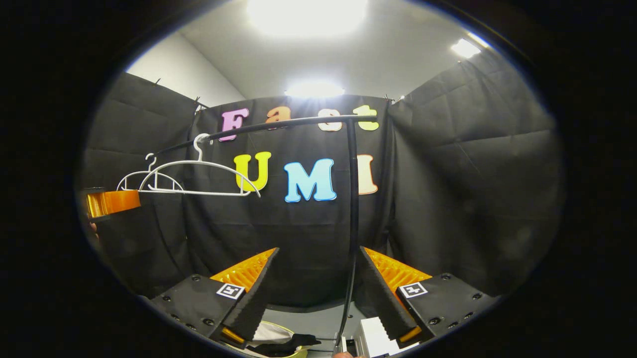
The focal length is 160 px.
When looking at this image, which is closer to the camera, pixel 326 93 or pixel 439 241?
pixel 439 241

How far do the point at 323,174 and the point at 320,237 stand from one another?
0.449 m

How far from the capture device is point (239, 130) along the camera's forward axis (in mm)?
334

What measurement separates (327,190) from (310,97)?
0.938 m

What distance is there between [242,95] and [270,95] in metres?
0.704

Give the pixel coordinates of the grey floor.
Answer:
(318, 320)

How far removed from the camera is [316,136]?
3.552 ft

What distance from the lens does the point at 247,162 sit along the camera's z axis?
41.52 inches

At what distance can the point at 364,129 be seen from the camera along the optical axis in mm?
1085

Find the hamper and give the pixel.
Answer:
(287, 350)

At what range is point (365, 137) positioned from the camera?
1067 millimetres

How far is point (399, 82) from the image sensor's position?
6.951 ft

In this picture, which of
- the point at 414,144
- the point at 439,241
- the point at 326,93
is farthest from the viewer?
the point at 326,93

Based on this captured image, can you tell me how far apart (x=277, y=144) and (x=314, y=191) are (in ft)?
1.559

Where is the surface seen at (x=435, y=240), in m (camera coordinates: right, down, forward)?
(0.530, 0.307, 0.536)

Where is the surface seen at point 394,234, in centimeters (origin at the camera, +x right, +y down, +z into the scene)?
(45.2, 36.7, 84.4)

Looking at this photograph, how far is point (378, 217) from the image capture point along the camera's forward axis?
3.149ft

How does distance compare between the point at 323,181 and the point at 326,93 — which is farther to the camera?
the point at 326,93

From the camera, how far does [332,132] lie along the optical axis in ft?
3.565
